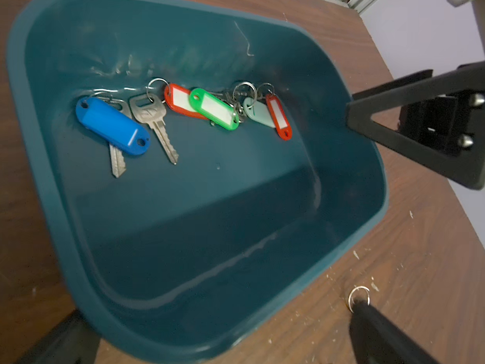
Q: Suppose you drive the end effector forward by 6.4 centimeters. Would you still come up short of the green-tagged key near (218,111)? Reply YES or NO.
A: YES
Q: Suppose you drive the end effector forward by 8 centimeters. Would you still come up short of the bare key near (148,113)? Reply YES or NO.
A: YES
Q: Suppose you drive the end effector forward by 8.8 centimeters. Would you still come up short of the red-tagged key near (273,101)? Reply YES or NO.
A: YES
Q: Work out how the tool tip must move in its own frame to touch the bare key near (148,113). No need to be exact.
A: The gripper should go 2 inches left, 1 inch up and 5 inches forward.
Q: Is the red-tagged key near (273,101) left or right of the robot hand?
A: Should be right.
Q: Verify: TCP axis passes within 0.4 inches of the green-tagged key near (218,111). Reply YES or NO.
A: NO
